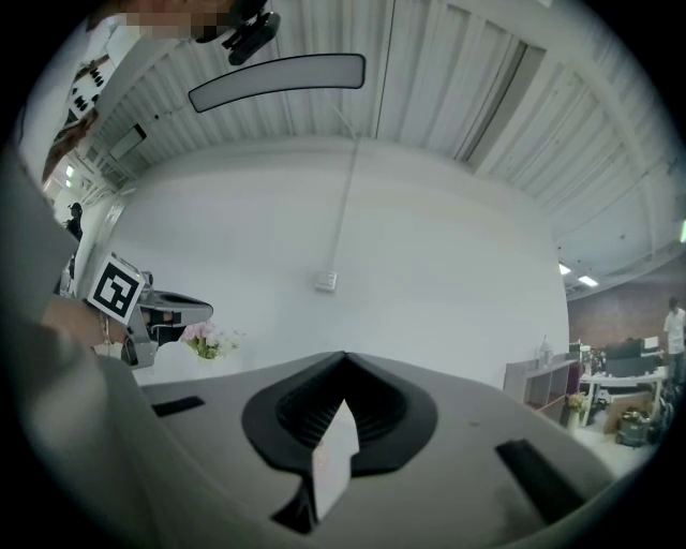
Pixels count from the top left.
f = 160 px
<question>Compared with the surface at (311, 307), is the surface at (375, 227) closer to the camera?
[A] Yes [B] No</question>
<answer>[B]</answer>
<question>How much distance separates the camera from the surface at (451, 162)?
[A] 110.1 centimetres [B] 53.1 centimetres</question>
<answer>[A]</answer>
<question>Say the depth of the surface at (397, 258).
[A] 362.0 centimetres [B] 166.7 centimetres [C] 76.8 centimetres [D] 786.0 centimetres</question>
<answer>[C]</answer>
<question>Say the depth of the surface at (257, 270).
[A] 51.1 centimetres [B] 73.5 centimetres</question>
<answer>[B]</answer>
